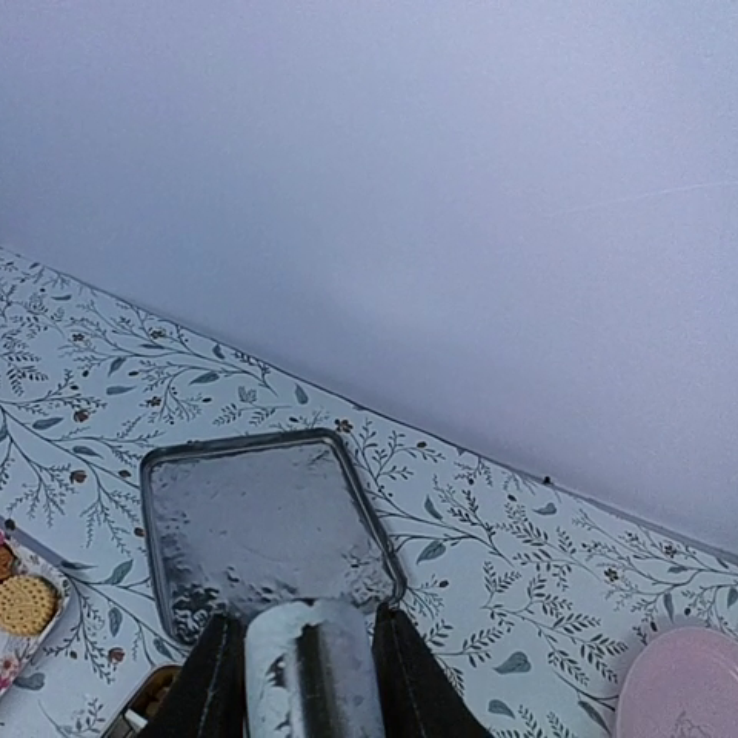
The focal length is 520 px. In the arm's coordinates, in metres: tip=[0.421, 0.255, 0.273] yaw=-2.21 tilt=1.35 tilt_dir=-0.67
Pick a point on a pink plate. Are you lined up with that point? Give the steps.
Pink plate: at (695, 684)
Spot straight below the gripper: (310, 634)
Error right in the picture ≈ 0.365 m
Error up in the picture ≈ 0.025 m (measured parallel to the ground, though from here the point appears below the landing spot)
Picture right, in the arm's axes = (cos(yaw), sin(yaw)) = (cos(-2.21), sin(-2.21)) = (-0.597, -0.803)
Picture up, in the arm's axes = (-sin(yaw), cos(yaw)) = (0.803, -0.597)
Move = error right * picture right + error up * picture up = 0.365 * (-0.597, -0.803) + 0.025 * (0.803, -0.597) = (-0.198, -0.308) m
Goal = tip + move = (0.421, 0.255) + (-0.198, -0.308) = (0.223, -0.053) m
Distance to move = sqrt((-0.198)^2 + (-0.308)^2) = 0.366 m
Lined up (within 0.02 m)? 0.366 >= 0.02, so no
